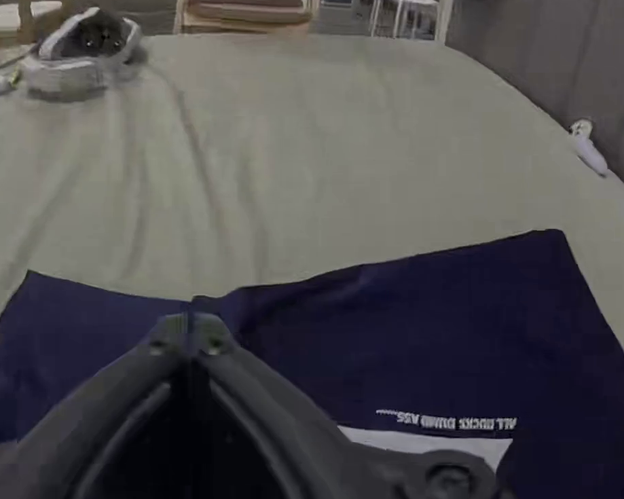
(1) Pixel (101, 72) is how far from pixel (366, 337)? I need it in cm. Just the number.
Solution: 57.0
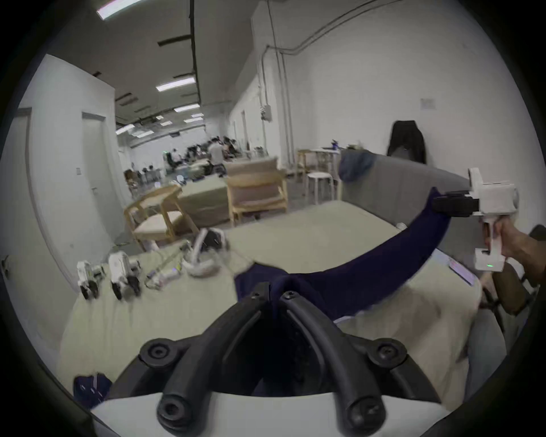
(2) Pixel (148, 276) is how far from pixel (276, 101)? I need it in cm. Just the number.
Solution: 379.8
